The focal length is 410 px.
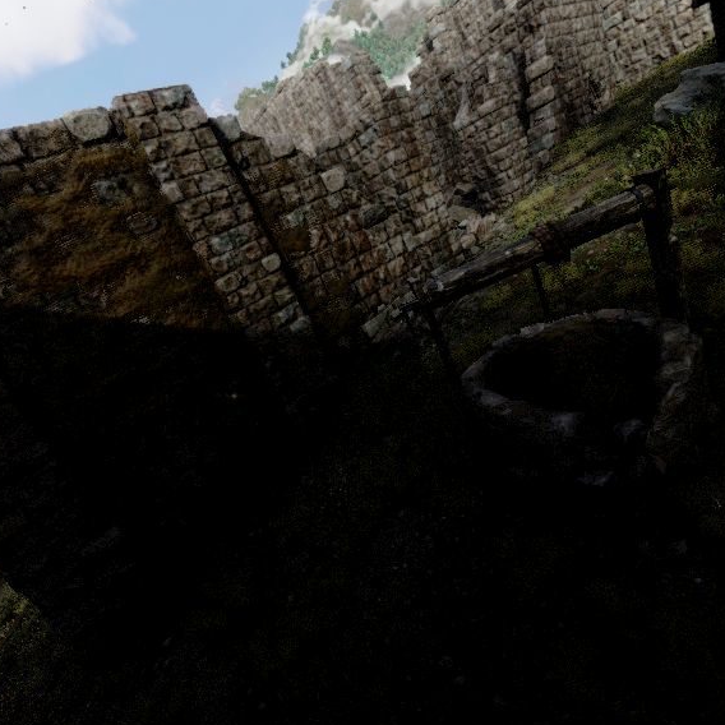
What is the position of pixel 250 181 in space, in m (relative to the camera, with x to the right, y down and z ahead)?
(-2.17, -3.46, 7.92)

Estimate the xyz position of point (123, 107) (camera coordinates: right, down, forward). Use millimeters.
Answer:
(-3700, -3904, 6299)

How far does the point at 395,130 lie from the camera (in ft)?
32.4

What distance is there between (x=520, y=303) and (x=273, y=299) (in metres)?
4.50

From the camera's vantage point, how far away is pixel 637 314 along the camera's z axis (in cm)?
407

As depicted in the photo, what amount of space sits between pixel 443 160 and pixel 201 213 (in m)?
15.1

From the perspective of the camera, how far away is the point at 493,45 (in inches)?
649

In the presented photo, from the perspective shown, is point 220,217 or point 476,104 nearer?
point 220,217

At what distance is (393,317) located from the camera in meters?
9.25

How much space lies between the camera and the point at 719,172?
619 cm

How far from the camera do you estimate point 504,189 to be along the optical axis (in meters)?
13.1

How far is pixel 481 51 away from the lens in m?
16.9

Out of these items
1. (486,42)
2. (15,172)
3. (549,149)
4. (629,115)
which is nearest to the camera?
(15,172)

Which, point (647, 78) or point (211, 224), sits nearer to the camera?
point (211, 224)

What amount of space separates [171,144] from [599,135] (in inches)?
498

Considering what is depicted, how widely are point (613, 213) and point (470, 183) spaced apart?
1793 centimetres

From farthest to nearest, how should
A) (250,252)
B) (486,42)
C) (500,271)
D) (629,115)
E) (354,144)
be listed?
1. (486,42)
2. (629,115)
3. (354,144)
4. (250,252)
5. (500,271)

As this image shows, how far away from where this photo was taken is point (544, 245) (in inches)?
137

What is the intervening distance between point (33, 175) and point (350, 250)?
18.7ft

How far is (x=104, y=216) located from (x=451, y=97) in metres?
17.3

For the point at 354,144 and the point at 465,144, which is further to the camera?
the point at 465,144

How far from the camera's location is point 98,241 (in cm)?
630

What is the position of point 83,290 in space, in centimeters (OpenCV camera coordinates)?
(-429, -109, 617)
